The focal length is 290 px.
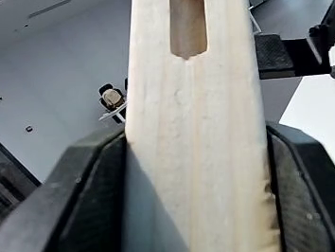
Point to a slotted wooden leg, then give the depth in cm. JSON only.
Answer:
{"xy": [192, 73], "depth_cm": 9.1}

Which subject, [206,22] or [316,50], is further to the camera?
[316,50]

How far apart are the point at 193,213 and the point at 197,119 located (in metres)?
0.027

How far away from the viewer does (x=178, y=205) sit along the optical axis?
0.076m

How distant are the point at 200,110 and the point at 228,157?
1.7 centimetres

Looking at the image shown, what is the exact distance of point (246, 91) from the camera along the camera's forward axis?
0.085 metres

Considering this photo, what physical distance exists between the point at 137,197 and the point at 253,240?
3.2cm

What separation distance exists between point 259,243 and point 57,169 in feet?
0.168

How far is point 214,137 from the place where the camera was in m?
0.081

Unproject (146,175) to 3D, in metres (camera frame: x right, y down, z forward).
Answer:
(-0.006, 0.014, 0.080)

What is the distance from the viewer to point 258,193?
7.3 cm

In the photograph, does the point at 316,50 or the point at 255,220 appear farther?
the point at 316,50

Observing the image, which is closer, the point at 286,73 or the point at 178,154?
the point at 178,154

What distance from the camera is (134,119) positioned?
8.9cm

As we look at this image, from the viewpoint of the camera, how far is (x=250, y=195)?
7.4 centimetres

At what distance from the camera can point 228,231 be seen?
7.1 cm

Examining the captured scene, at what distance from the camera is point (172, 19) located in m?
0.101

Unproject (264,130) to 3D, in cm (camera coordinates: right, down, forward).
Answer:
(2.9, 0.1, 8.1)
